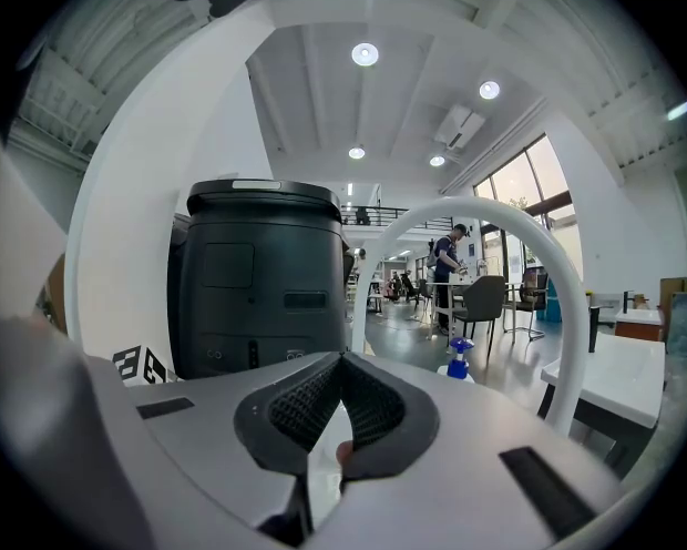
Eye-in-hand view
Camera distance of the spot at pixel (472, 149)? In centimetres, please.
357.2

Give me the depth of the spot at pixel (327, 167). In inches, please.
206.3

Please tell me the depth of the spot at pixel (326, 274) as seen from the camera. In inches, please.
19.0

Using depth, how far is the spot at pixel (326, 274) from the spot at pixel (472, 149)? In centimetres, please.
627.7

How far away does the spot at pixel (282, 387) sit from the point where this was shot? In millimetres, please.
66

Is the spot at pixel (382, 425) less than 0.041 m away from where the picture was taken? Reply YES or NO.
NO

